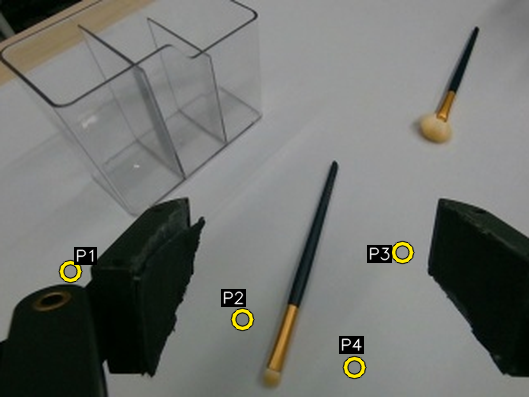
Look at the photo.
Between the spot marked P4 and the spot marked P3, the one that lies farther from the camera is the spot marked P3.
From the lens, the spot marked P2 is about 209 millimeters away.
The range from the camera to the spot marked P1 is 229 millimeters.
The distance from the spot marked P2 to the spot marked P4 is 68 millimeters.
